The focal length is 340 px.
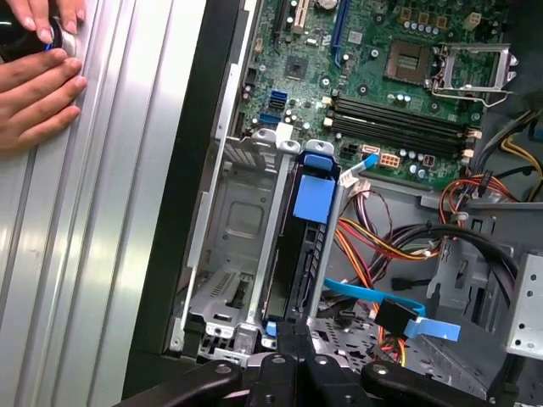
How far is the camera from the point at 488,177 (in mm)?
304

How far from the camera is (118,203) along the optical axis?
36.6 centimetres

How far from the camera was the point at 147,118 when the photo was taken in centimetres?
36.5

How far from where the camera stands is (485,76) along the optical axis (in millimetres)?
339

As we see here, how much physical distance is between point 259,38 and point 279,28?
0.074 ft

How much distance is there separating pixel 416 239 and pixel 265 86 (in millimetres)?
220

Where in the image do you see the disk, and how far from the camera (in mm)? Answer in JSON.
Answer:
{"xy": [293, 263], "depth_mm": 209}

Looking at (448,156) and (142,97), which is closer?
(448,156)

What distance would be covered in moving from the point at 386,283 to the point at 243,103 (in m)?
0.24

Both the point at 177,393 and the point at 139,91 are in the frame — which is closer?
the point at 177,393

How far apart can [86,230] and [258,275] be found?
252 millimetres

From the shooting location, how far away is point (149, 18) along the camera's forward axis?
1.191ft

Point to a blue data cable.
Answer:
(374, 296)

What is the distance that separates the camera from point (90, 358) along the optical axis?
0.37 m

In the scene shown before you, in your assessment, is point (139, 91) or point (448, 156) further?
point (139, 91)

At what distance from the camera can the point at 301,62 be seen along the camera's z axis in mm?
341

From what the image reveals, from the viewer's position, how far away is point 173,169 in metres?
0.19

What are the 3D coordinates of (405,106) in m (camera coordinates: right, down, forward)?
(0.137, -0.104, 0.342)

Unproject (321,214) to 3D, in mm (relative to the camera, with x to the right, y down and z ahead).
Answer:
(30, 4, 204)
